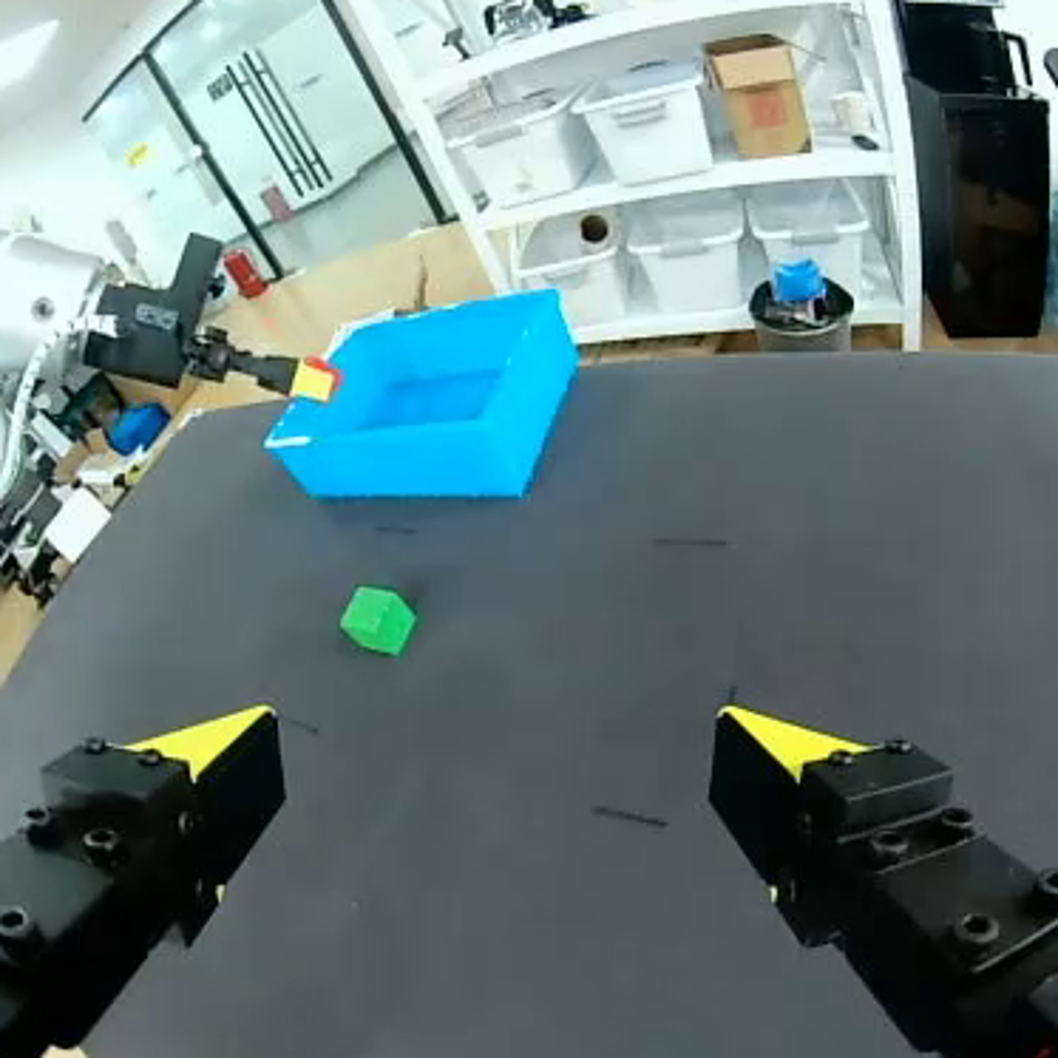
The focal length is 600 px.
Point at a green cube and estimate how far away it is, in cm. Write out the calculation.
Location: (375, 614)
Endpoints: (347, 607), (410, 632)
Apparent size = √((410 − 347)² + (632 − 607)²) = 68 px
Actual size ≈ 4.3 cm
Depth = focal length × actual size / apparent size = 600 × 4.3 / 68 = 37.9 cm
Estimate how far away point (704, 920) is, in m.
0.202
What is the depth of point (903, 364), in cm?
36.5
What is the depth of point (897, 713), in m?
0.227
